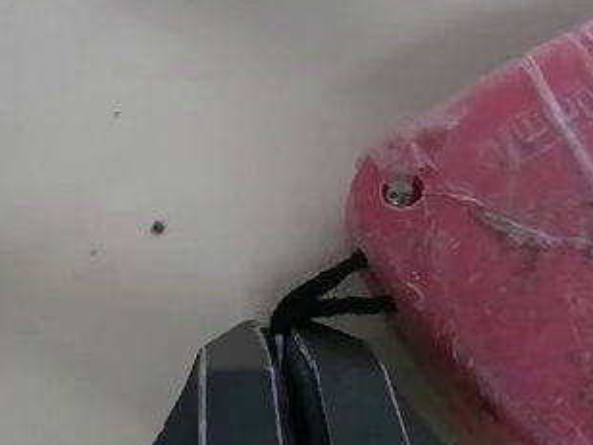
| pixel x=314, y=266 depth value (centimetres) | 10.6 |
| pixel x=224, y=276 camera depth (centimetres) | 10.6 |
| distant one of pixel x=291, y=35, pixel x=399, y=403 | pixel x=291, y=35 |
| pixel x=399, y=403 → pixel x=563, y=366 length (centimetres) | 1.9 |
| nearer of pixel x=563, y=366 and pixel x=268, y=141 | pixel x=563, y=366 |
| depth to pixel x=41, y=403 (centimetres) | 10.0 |
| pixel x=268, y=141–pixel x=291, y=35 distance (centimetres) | 1.8 |
